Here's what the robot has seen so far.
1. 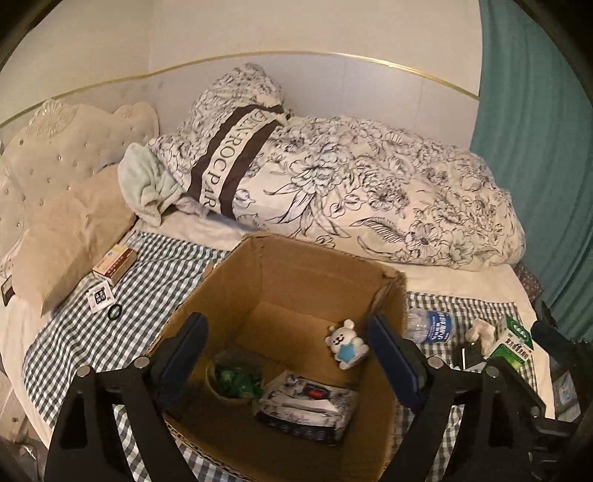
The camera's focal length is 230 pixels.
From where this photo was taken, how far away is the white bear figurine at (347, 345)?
That's 30.4 centimeters.
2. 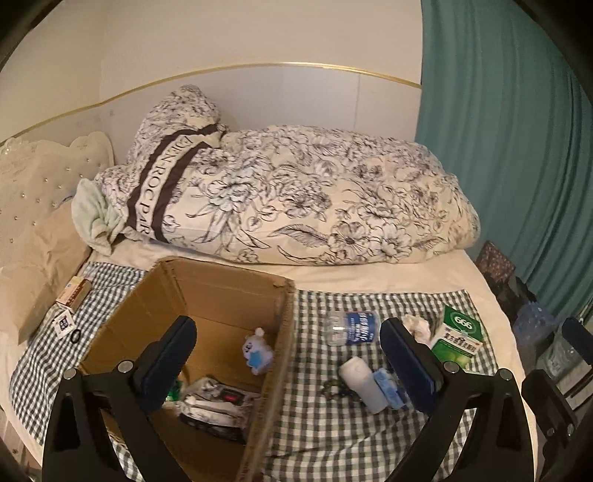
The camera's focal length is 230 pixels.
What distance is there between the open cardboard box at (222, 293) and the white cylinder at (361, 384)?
About 26.2 centimeters, straight-line.
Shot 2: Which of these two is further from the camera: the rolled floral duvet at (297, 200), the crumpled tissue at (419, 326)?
The rolled floral duvet is more distant.
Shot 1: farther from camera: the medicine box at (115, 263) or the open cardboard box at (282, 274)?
The medicine box.
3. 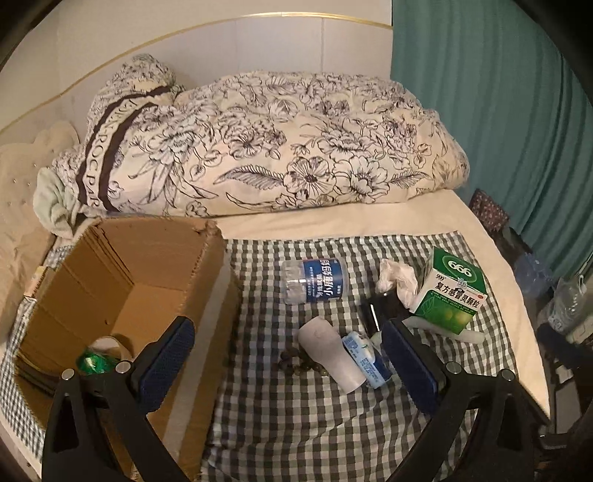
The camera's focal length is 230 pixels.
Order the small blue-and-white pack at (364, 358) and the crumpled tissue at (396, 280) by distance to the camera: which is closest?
The small blue-and-white pack, by the look of it.
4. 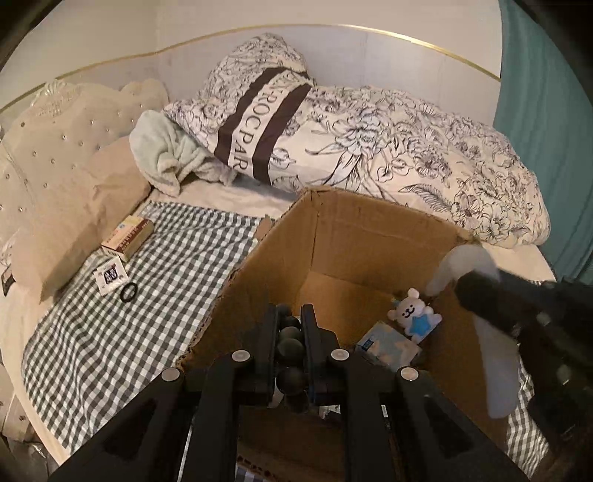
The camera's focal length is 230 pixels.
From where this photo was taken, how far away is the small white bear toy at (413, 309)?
25.7 centimeters.
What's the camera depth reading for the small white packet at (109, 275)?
It's about 32.6 centimeters away.
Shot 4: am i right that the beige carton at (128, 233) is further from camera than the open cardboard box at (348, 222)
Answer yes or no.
Yes.
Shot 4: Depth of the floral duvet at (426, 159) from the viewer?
39.6 centimeters.
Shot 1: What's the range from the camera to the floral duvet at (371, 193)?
About 47.7 centimeters from the camera.
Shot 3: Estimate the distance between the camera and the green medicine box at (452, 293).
It's roughly 23.1 centimeters from the lens.
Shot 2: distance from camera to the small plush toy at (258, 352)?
That's 32.2 centimeters.
